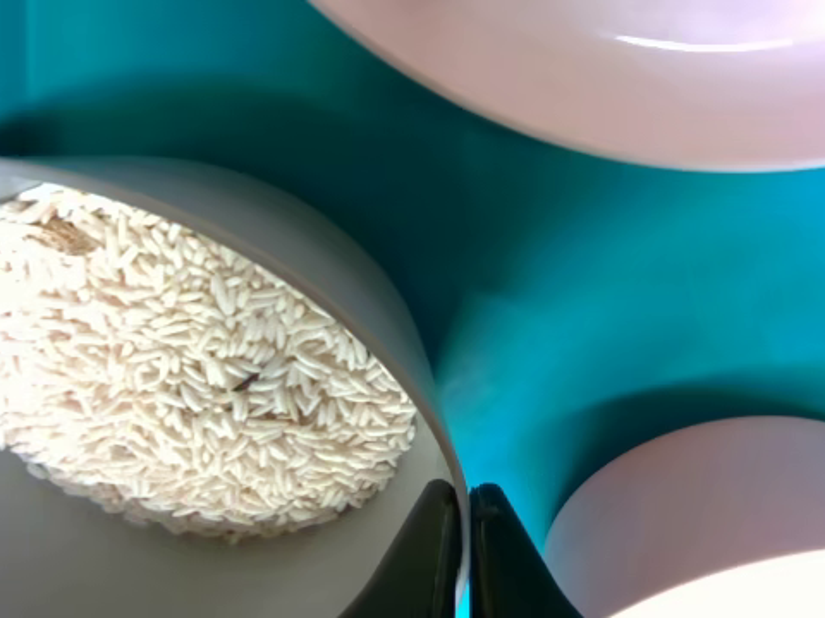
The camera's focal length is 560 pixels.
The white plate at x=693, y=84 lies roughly eight centimetres from the fingertips.
